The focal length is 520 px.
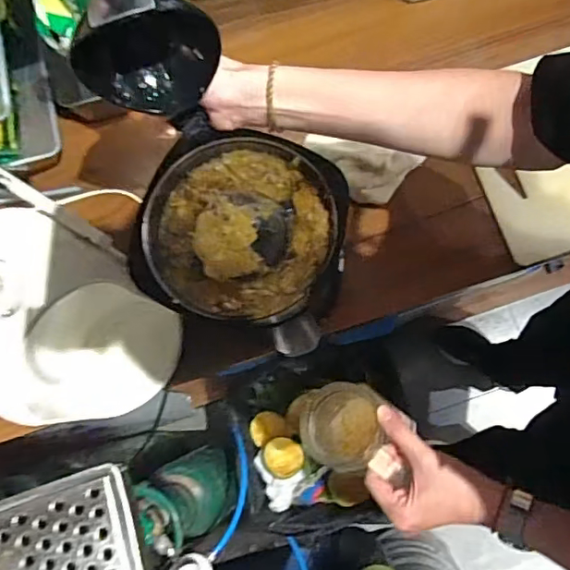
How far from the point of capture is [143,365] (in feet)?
2.006

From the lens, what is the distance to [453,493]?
44.5 cm

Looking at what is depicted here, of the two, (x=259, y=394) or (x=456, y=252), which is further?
(x=259, y=394)

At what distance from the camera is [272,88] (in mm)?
400

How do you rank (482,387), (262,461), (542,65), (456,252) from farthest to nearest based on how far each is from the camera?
(482,387)
(262,461)
(456,252)
(542,65)

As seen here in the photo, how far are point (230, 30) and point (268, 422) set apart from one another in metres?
0.716

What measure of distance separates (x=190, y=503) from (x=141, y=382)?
365mm

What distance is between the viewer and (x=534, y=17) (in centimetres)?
65.5

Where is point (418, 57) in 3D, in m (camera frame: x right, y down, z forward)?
(0.181, -0.306, 0.670)

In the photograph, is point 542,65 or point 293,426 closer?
point 542,65

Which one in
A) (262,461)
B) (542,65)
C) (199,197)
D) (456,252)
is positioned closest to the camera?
(542,65)

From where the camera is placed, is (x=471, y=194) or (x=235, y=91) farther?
(x=471, y=194)

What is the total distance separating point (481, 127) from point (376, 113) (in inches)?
3.20

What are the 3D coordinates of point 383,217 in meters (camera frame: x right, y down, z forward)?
(0.124, -0.084, 0.631)

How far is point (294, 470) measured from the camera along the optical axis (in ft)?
3.401

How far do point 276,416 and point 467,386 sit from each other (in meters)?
0.575

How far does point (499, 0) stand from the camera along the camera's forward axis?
66.5 centimetres

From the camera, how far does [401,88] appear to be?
386mm

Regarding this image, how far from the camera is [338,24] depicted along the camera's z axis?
69.0 cm

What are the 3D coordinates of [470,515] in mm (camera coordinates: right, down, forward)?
(161, 198, 440)

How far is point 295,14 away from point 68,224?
0.413 metres

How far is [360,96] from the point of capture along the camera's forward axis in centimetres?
39.2

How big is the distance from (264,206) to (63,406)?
12.07 inches
